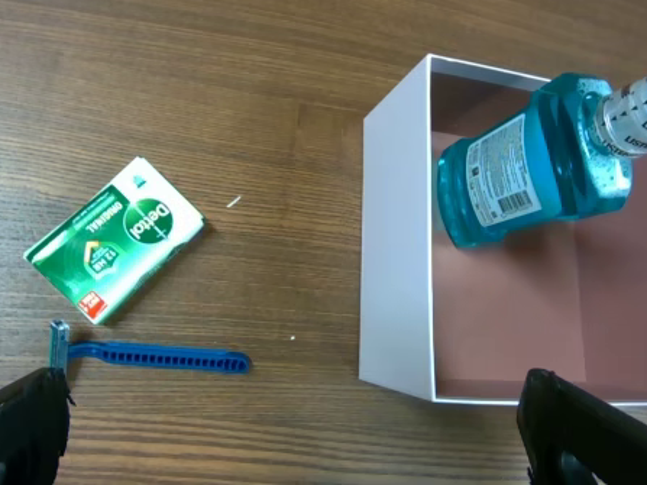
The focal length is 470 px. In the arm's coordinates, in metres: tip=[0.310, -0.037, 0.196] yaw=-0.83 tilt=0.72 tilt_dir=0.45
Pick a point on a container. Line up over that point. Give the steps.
Container: at (397, 239)
Going straight down, the gripper lands at: (211, 351)
Offset right in the picture ≈ 0.102 m
Offset up in the picture ≈ 0.067 m
Picture right, in the arm's axes = (cos(yaw), sin(yaw)) = (cos(-0.83), sin(-0.83)) = (0.675, -0.738)
Picture up, in the arm's axes = (-sin(yaw), cos(yaw)) = (0.738, 0.675)
Move = offset right × picture right + offset up × picture up = 0.102 × (0.675, -0.738) + 0.067 × (0.738, 0.675) = (0.118, -0.030) m
Target = tip + move = (0.310, -0.037) + (0.118, -0.030) = (0.428, -0.067) m
Length of the move = √(0.118² + (-0.030)²) = 0.122 m
Lined up before moving (within 0.02 m)? 0.122 ≥ 0.02, so no
